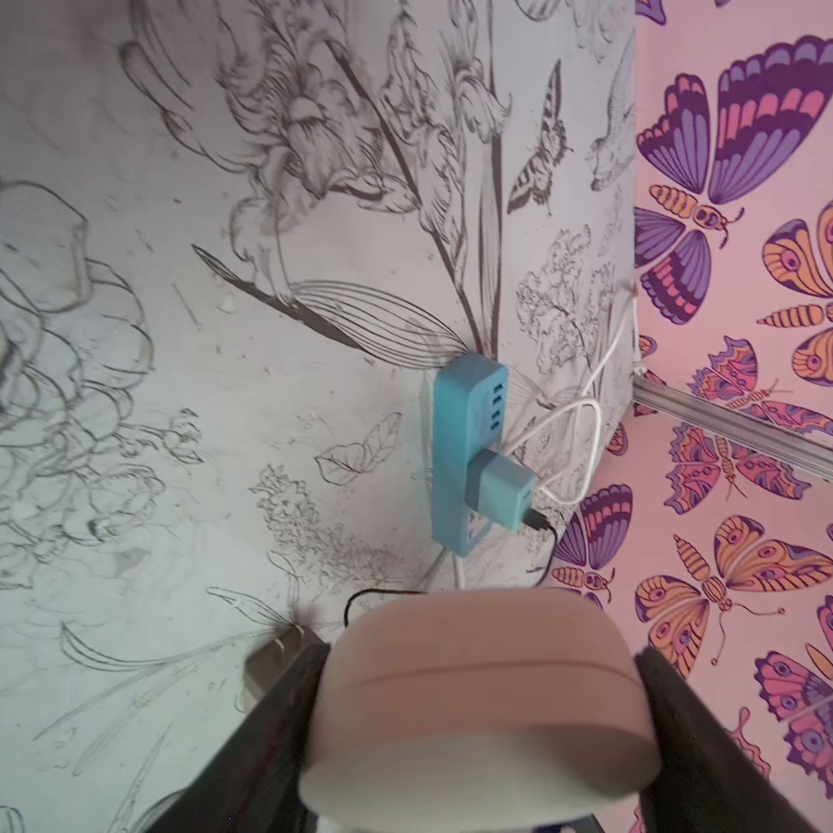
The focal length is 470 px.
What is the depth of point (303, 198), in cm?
19.7
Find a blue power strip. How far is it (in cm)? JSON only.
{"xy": [474, 380], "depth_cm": 31.4}
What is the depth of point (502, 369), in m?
0.33
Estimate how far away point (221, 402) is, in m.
0.20
